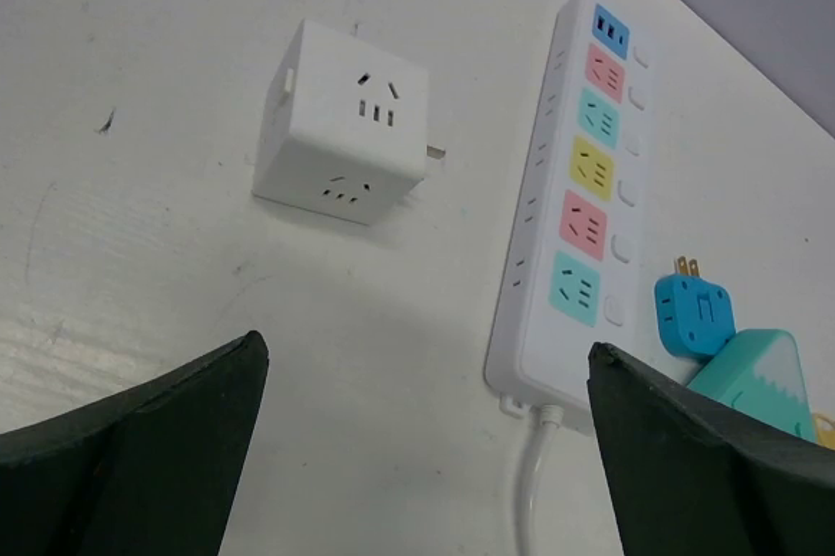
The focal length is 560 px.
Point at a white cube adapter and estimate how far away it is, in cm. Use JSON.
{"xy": [342, 119], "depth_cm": 22.3}
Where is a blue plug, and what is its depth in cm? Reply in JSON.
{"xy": [692, 313], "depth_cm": 37.9}
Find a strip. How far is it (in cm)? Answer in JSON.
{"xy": [581, 210], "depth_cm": 32.7}
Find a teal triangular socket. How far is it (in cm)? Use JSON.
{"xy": [752, 375], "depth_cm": 34.9}
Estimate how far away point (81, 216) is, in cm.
21.6
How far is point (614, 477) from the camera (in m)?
0.126
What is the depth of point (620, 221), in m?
0.343
